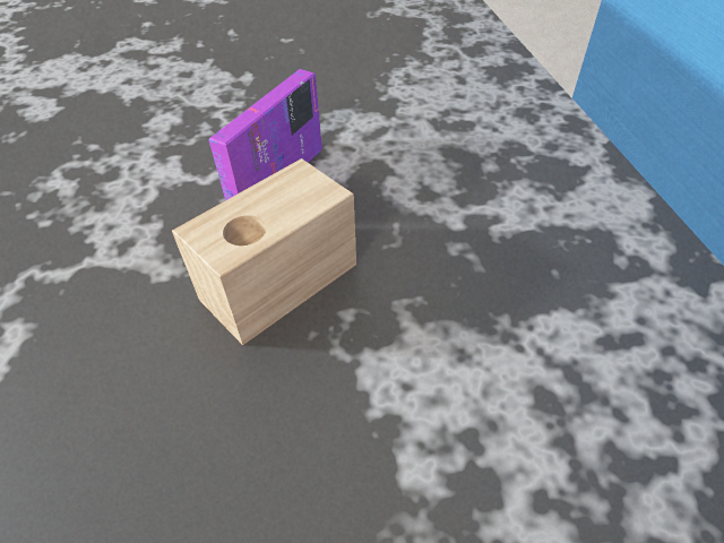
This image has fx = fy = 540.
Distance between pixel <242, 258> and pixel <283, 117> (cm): 10.8
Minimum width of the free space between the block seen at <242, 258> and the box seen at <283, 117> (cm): 2.8
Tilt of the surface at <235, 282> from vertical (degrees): 0
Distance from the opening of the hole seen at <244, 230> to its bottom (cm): 1.0
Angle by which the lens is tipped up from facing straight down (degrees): 41
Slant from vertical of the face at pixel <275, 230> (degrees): 90
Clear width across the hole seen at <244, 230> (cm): 1.8
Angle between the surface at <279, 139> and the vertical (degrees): 0
